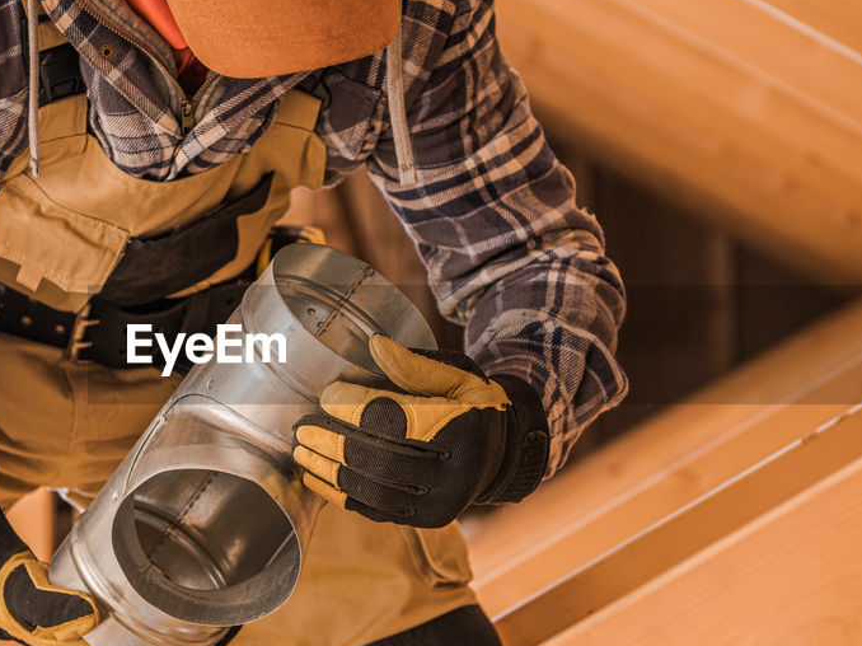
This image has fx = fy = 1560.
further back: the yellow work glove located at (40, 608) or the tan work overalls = tan work overalls
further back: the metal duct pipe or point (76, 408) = point (76, 408)
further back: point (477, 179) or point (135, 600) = point (477, 179)
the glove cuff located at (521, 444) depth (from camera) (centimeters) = 118.0
